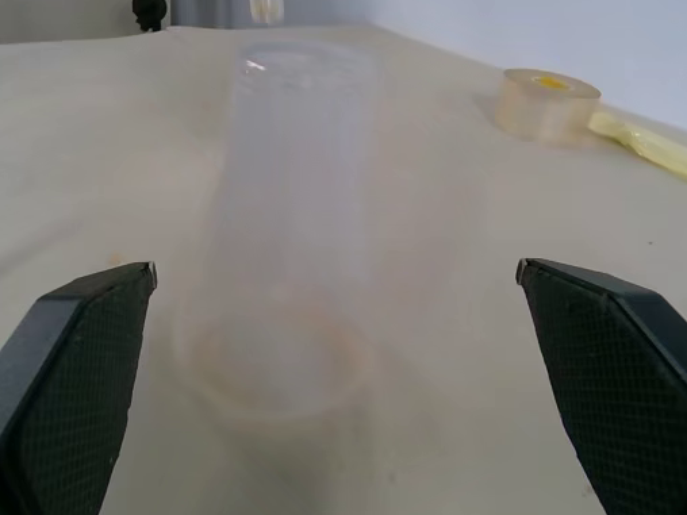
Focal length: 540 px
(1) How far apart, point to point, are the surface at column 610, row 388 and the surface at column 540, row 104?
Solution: From the surface at column 610, row 388 to the surface at column 540, row 104 it is 19.4 inches.
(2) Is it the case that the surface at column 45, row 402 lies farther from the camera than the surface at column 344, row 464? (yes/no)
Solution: no
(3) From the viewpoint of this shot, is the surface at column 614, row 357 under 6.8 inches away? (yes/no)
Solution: yes
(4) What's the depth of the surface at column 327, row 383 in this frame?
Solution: The camera is separated from the surface at column 327, row 383 by 8.4 inches.
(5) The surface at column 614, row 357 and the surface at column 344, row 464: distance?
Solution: distance from the surface at column 614, row 357 to the surface at column 344, row 464 is roughly 5.0 inches
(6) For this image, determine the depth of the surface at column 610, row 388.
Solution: Relative to the camera, the surface at column 610, row 388 sits at a depth of 3.0 inches.
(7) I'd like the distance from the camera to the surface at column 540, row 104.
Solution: The surface at column 540, row 104 lies at roughly 20.3 inches from the camera.
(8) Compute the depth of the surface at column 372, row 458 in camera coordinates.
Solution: The surface at column 372, row 458 sits 7.2 inches from the camera.
